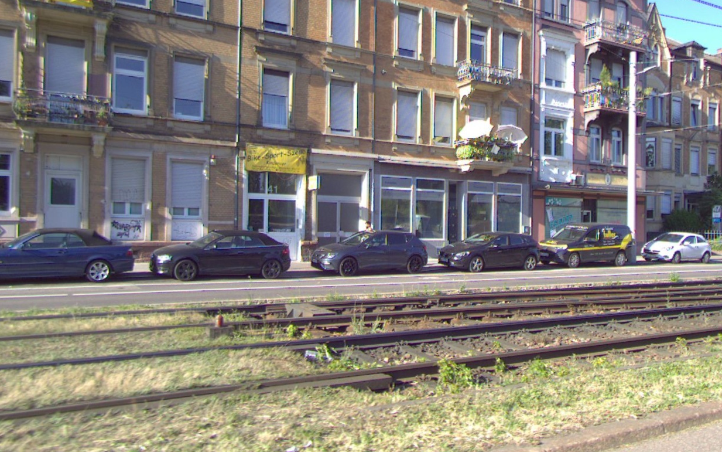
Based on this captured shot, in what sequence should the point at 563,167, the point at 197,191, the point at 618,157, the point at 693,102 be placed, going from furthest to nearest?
the point at 693,102 > the point at 618,157 > the point at 563,167 > the point at 197,191

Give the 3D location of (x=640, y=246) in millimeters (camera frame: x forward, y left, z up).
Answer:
(28642, -14156, -1011)

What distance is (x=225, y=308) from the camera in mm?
9212

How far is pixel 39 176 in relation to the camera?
63.6 ft

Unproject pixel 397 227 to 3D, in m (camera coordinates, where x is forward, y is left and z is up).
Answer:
(31.70, -2.07, -0.06)

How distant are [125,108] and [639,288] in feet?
57.0

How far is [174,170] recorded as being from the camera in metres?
21.4

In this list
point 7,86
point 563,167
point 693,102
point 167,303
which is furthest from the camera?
point 693,102

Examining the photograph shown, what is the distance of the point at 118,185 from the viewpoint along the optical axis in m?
20.5

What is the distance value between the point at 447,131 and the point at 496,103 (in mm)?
3216

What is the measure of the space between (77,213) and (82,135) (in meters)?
2.61

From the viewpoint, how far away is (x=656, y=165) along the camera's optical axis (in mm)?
40760

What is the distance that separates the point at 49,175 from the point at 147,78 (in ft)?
15.0

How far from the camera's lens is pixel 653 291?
11.9m

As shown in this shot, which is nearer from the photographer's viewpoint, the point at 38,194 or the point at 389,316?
the point at 389,316

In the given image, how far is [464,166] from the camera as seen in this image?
2648 cm

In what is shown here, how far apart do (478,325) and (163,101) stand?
55.2 feet

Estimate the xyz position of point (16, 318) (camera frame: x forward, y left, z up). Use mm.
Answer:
(7942, 4609, -1185)

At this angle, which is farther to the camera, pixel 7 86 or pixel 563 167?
pixel 563 167

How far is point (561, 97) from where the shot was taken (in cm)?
3027

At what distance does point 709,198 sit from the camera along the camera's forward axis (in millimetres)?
39107

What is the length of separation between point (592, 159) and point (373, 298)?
24.8 meters

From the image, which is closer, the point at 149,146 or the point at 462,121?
the point at 149,146
